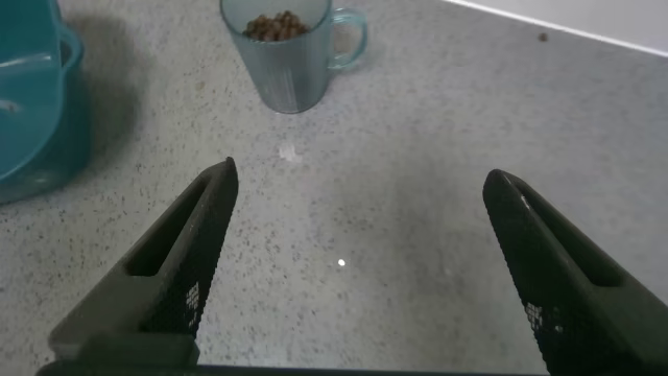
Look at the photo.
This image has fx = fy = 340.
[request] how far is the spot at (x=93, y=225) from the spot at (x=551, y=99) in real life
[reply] approx 47.0 centimetres
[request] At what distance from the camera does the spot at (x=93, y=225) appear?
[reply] The depth is 30.8 centimetres.
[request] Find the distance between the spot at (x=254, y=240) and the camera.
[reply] Estimated at 30.5 centimetres.
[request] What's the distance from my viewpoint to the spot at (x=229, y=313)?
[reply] Close to 28.4 centimetres.
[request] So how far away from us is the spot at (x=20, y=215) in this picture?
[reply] Roughly 31.0 centimetres from the viewpoint.
